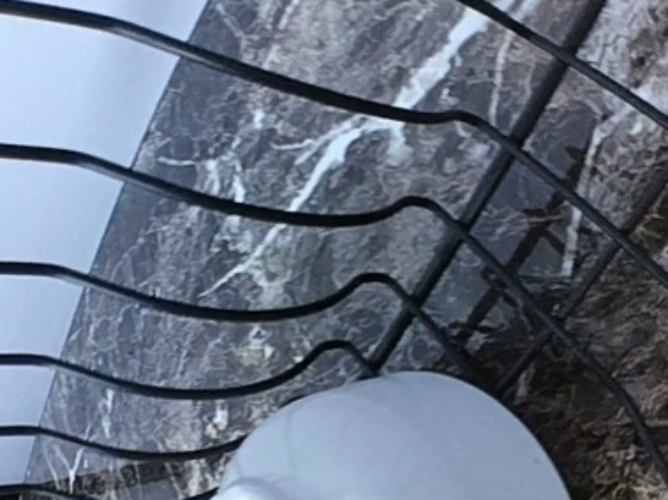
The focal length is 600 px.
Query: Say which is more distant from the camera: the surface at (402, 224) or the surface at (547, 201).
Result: the surface at (402, 224)
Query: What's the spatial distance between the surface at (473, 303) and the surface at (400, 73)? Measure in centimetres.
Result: I'd say 8.1 centimeters.
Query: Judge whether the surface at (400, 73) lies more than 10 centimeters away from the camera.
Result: yes
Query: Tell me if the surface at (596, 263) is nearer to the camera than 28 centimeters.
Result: yes
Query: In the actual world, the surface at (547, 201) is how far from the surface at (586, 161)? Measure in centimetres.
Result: Looks like 1.6 centimeters.
